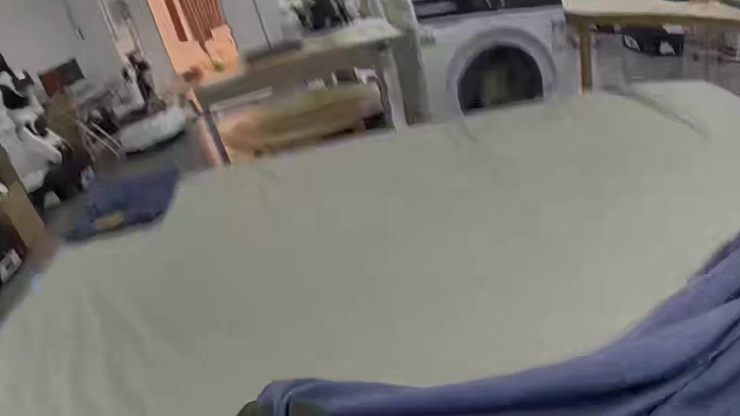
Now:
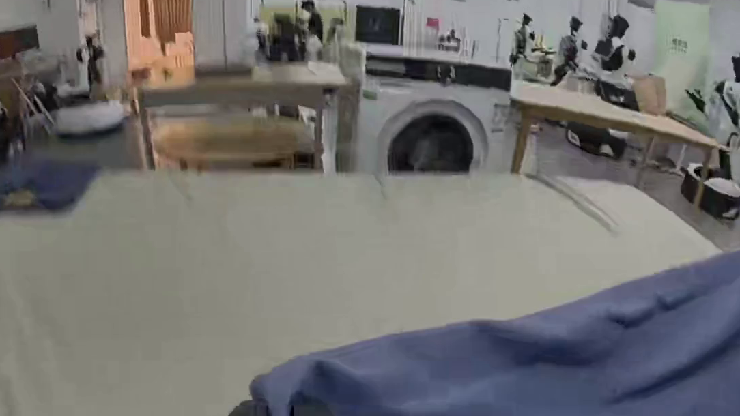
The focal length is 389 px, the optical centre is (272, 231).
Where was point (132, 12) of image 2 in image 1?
[163, 21]
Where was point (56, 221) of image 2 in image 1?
[148, 234]
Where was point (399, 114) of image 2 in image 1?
[460, 53]
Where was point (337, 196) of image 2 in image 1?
[417, 149]
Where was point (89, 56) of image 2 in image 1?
[136, 73]
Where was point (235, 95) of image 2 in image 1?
[288, 73]
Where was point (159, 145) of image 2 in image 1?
[229, 138]
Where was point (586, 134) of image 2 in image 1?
[642, 36]
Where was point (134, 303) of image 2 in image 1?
[247, 294]
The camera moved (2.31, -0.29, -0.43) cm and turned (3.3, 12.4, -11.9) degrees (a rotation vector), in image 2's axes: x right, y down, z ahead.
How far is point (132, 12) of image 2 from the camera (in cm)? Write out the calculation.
In image 1: (163, 21)
Lens distortion: too large to triangulate
Depth ≈ 543.7 cm
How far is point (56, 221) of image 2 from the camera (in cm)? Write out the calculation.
In image 1: (148, 234)
Lens distortion: too large to triangulate
Depth ≈ 72.6 cm
